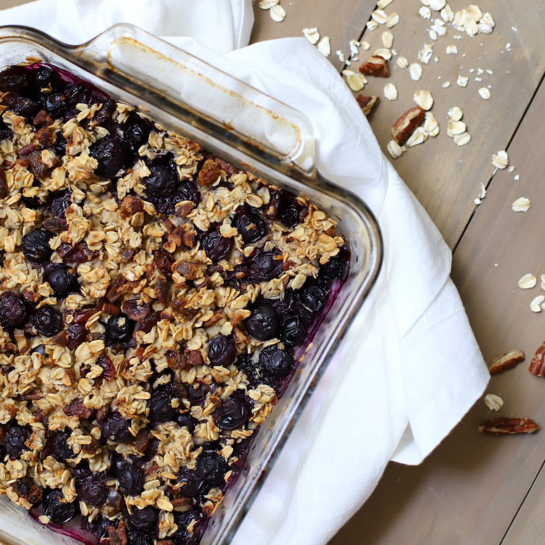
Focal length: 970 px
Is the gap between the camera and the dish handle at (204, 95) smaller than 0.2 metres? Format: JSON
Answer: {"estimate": false}
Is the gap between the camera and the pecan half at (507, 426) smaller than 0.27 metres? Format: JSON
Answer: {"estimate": false}
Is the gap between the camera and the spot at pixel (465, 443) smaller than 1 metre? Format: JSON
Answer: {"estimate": true}
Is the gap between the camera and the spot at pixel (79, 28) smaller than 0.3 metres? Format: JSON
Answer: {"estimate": false}
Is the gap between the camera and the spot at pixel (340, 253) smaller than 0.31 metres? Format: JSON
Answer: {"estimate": false}
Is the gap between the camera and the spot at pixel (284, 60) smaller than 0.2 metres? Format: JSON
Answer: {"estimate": false}
